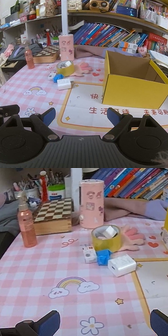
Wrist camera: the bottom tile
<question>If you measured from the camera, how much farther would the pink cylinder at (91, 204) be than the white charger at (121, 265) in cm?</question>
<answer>17.0 cm.</answer>
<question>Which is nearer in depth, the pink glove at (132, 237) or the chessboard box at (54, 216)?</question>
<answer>The pink glove.</answer>
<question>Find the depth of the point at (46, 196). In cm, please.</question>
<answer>70.3 cm.</answer>
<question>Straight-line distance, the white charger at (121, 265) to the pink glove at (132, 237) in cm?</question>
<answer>16.5 cm.</answer>
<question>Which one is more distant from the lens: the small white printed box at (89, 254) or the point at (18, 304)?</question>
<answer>The small white printed box at (89, 254).</answer>
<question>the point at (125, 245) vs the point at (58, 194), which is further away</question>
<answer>The point at (58, 194).</answer>
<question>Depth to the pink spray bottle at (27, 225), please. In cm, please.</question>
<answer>45.0 cm.</answer>
